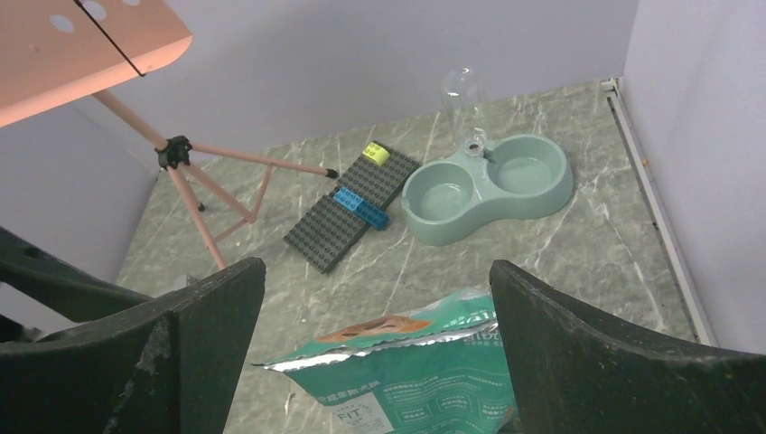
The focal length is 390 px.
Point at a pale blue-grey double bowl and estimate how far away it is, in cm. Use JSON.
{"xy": [503, 181], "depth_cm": 70.9}
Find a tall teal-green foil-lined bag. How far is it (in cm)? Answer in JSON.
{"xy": [407, 375], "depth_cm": 31.5}
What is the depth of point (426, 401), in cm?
34.4
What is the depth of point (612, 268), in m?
0.593
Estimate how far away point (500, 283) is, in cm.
13.5
